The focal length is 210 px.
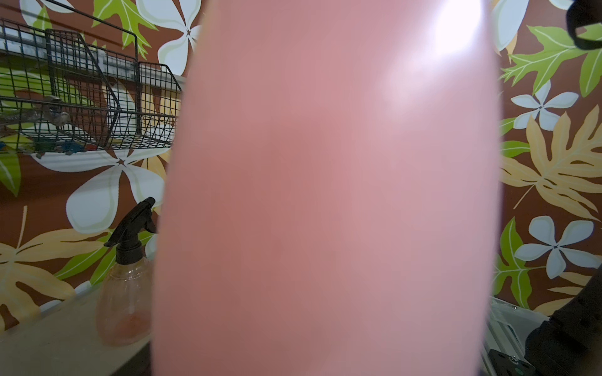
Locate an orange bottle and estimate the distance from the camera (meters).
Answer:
(124,303), 0.308 meters

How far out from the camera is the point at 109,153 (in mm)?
408

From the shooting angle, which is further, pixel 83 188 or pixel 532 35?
pixel 532 35

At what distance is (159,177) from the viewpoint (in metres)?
0.517

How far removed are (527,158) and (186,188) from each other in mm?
697

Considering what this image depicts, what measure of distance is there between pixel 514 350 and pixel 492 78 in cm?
62.5

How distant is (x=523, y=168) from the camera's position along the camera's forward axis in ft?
1.593

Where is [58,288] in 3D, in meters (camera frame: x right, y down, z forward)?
(-0.440, 0.175, 0.383)

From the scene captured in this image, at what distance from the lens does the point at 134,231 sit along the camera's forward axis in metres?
0.309

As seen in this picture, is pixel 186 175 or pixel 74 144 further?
pixel 74 144

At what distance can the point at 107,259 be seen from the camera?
447mm

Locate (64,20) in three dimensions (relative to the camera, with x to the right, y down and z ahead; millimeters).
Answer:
(-351, -231, 313)

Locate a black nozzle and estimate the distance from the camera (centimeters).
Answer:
[132,227], 30.8 centimeters

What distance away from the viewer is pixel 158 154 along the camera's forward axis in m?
0.501

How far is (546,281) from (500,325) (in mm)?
172

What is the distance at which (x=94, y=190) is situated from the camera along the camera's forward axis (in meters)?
0.400

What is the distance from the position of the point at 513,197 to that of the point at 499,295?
0.837ft

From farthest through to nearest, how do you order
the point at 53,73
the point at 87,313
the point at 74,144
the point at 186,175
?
the point at 87,313 → the point at 53,73 → the point at 74,144 → the point at 186,175

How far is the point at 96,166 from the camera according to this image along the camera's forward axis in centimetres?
39.4
